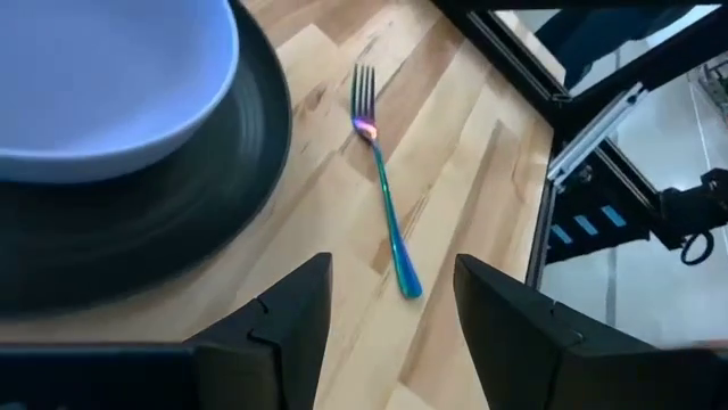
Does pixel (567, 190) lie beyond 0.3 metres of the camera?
Yes.
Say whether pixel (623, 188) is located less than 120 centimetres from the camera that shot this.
Yes.
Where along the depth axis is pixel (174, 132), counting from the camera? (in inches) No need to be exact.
6 inches.
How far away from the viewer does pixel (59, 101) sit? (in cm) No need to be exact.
19 centimetres.
